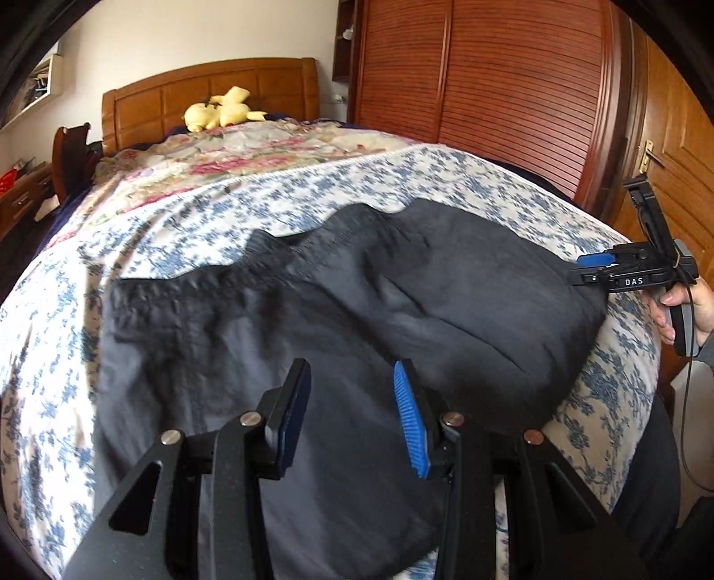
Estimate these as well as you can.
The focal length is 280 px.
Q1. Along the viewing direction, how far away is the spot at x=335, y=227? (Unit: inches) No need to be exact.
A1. The depth is 12 inches.

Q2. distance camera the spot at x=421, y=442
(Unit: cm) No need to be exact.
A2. Close to 7 centimetres.

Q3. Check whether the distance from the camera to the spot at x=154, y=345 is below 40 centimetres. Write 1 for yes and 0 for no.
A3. 1

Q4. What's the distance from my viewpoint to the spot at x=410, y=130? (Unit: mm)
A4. The spot at x=410, y=130 sits about 1134 millimetres away.

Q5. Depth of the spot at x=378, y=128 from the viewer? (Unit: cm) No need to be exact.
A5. Close to 132 centimetres.

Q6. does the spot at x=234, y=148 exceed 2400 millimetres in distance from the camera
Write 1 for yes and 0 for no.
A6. 0

